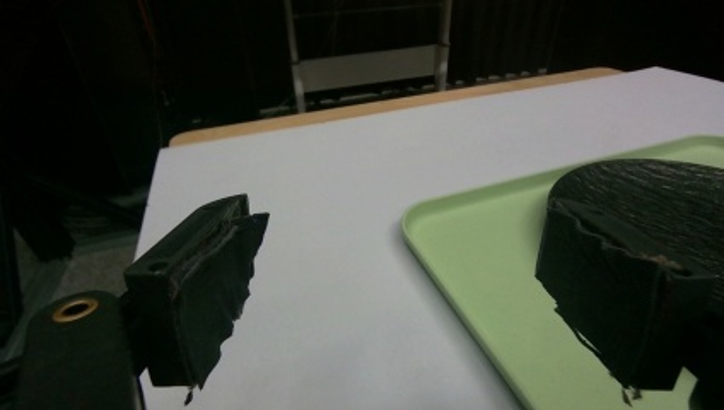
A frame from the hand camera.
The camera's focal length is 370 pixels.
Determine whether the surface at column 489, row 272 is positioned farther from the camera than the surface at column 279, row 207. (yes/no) no
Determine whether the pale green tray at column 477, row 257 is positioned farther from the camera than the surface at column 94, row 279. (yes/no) no
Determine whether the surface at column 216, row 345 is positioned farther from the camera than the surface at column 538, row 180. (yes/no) no
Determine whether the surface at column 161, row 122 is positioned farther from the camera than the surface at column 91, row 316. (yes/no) yes
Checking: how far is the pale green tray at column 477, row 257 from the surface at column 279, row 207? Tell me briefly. Approximately 17 centimeters.
